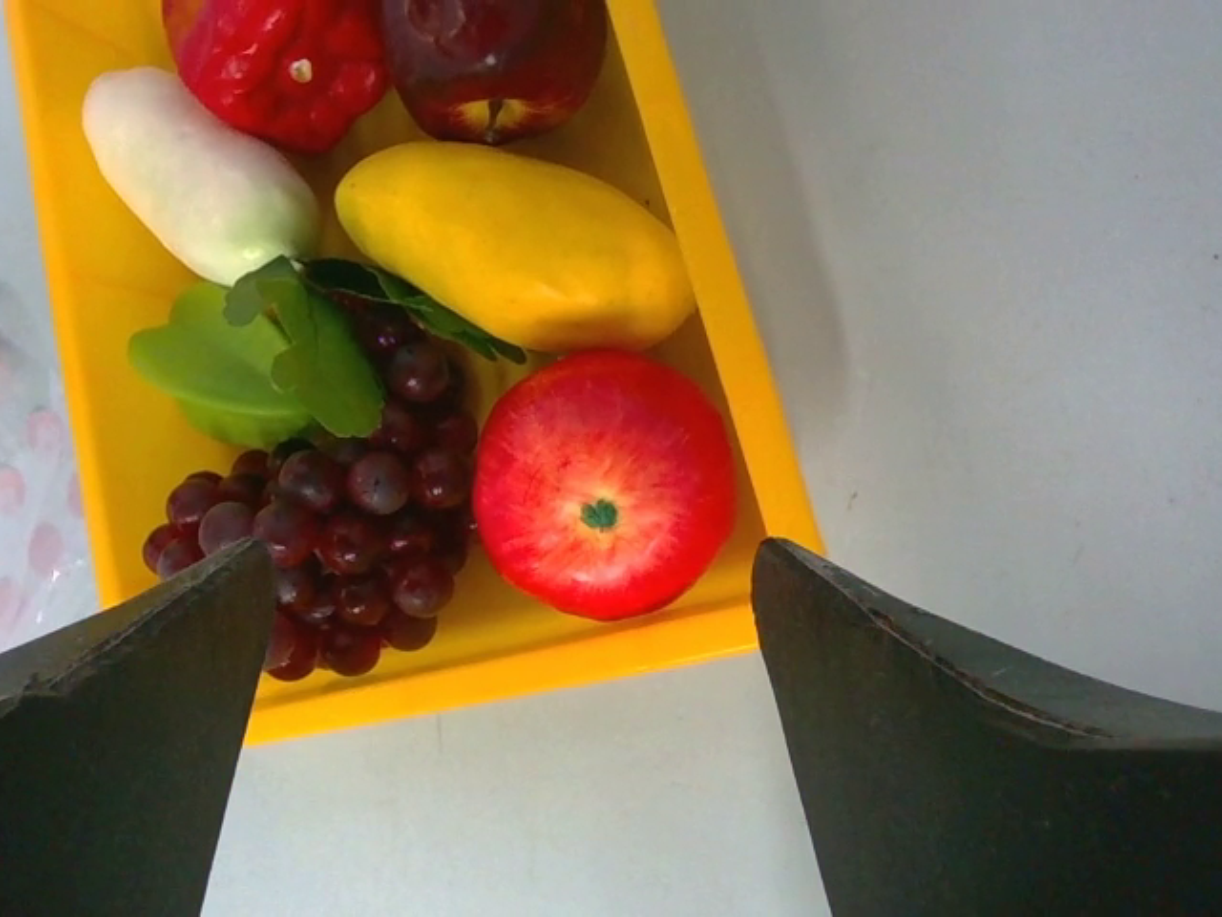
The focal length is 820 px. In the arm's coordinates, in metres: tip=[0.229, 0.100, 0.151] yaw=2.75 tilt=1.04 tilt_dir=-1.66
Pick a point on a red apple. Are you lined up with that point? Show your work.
Red apple: at (604, 482)
Where the gripper would land if it went straight down: (627, 548)
Error right in the image ~ -0.005 m
Error up in the image ~ 0.016 m
Image right, in the arm's axes = (cos(yaw), sin(yaw)) = (cos(2.75), sin(2.75)) = (-0.924, 0.382)
Image up, in the arm's axes = (-sin(yaw), cos(yaw)) = (-0.382, -0.924)
Move = error right * image right + error up * image up = -0.005 * (-0.924, 0.382) + 0.016 * (-0.382, -0.924) = (-0.001, -0.017) m
New position = tip + move = (0.229, 0.100) + (-0.001, -0.017) = (0.228, 0.083) m
Distance to move = sqrt((-0.001)**2 + (-0.017)**2) = 0.017 m
Lined up (within 0.02 m)? 0.017 < 0.02, so yes
